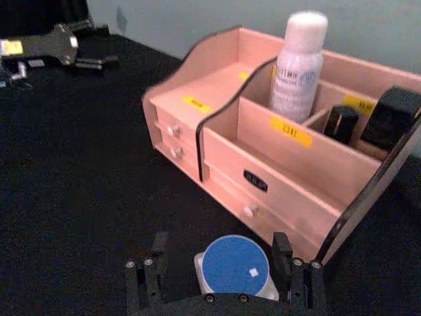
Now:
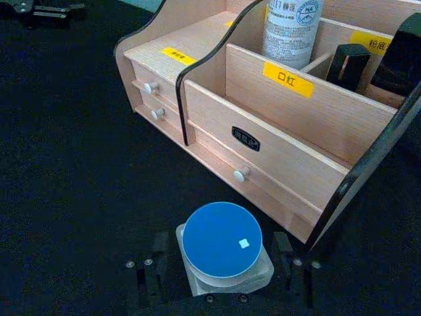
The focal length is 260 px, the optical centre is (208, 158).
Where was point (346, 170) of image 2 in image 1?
[339, 212]
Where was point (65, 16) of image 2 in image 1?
[101, 66]
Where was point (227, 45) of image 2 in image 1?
[240, 99]
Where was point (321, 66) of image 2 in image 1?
[319, 120]
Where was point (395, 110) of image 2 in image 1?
[379, 164]
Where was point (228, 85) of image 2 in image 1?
[240, 131]
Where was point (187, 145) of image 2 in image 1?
[202, 181]
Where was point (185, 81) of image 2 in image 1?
[204, 129]
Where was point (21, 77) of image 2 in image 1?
[53, 112]
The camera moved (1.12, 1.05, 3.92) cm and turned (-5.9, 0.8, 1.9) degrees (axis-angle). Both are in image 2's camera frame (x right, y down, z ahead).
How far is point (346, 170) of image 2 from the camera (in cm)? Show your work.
Same point in image 1: (339, 212)
Lens distortion: small
Corrected for the turn = (339, 212) rotated by (5.9, -0.8, -1.9) degrees = (334, 180)
Shift in x = 334 - 346 = -12 px
Pixels from centre = 334 - 208 = 126 px
Depth = (focal length * move right - pixels from centre * move ahead) / shift = (260 * 1.12 - 126 * 3.92) / (-12) = (291.2 - 493.92) / (-12) = -202.72 / (-12) = 16.9 cm
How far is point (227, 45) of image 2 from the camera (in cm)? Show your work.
Same point in image 1: (240, 99)
Lens distortion: small
Corrected for the turn = (240, 99) rotated by (5.9, -0.8, -1.9) degrees = (235, 69)
Shift in y = 69 - 45 = 24 px
Pixels from centre = 69 - 158 = -89 px
Depth = (focal length * move down - pixels from centre * move ahead) / shift = (260 * 1.05 - (-89) * 3.92) / 24 = (273 - (-348.88)) / 24 = 621.88 / 24 = 25.9 cm
